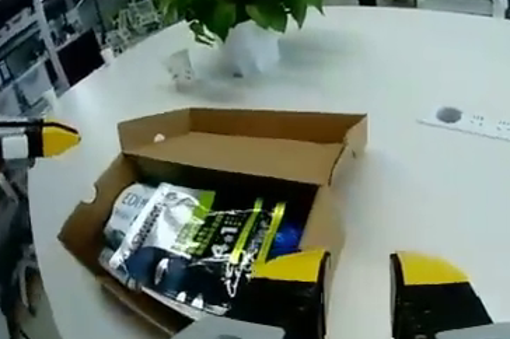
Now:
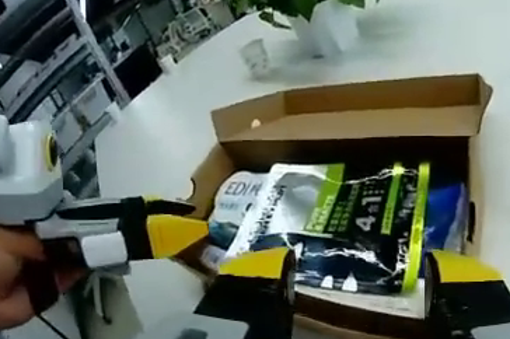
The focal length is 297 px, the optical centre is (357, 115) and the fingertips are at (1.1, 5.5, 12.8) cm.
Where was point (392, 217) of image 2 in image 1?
[241, 248]
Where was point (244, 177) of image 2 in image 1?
[138, 190]
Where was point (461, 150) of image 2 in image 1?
[310, 197]
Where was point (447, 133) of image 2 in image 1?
[302, 179]
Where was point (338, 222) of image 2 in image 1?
[198, 245]
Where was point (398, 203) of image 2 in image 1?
[249, 237]
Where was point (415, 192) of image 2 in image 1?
[266, 229]
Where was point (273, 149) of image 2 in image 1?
[163, 168]
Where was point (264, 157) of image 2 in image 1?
[156, 174]
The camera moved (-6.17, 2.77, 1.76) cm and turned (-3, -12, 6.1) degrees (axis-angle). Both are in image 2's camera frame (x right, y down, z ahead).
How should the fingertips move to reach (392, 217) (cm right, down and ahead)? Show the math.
Match in image 1: (241, 248)
Lens distortion: too large to triangulate
Estimated depth ≈ 20.9 cm
Right of the camera ≈ 2.5 cm
Down from the camera ≈ 7.5 cm
From the fingertips = (right, down, depth) - fingertips = (2.5, 7.5, 20.9) - (1.1, 5.5, 12.8) = (1.4, 2.0, 8.1) cm
Between the fingers? no
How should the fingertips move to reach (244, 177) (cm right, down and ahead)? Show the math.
Match in image 1: (138, 190)
Lens distortion: too large to triangulate
Estimated depth ≈ 31.2 cm
Right of the camera ≈ -12.8 cm
Down from the camera ≈ 7.0 cm
From the fingertips = (right, down, depth) - fingertips = (-12.8, 7.0, 31.2) - (1.1, 5.5, 12.8) = (-13.9, 1.5, 18.4) cm
Between the fingers? no
